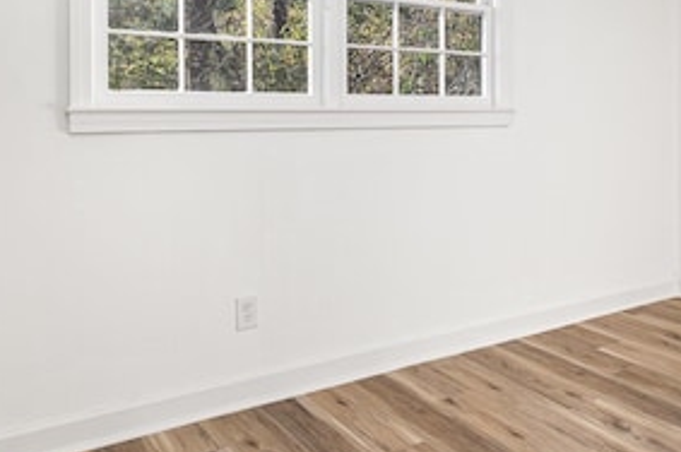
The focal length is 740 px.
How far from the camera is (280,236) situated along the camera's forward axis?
3375 mm

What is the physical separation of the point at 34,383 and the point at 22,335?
178 mm

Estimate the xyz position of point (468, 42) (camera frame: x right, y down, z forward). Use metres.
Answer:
(0.67, -0.97, 3.80)

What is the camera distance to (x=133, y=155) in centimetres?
306

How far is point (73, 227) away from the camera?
9.88 ft

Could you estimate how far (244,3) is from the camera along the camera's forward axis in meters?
3.22

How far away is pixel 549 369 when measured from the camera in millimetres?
3530

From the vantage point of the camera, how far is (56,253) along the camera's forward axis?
3.00 metres

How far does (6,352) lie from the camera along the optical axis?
2969 mm

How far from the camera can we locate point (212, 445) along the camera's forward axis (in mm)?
3052

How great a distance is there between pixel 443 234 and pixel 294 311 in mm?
834

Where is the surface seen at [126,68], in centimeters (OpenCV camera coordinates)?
(-80, -62, 306)

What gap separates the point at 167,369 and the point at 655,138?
10.1 feet

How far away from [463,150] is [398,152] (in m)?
0.39

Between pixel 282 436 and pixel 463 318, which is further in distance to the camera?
pixel 463 318

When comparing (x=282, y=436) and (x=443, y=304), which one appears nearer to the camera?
(x=282, y=436)

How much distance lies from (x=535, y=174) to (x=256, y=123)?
161 cm

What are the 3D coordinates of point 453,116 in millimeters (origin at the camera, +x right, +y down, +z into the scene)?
(571, -552, 3695)

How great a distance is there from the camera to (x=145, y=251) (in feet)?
10.3

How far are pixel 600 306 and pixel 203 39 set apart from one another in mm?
2679

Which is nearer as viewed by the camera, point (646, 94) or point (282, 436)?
point (282, 436)
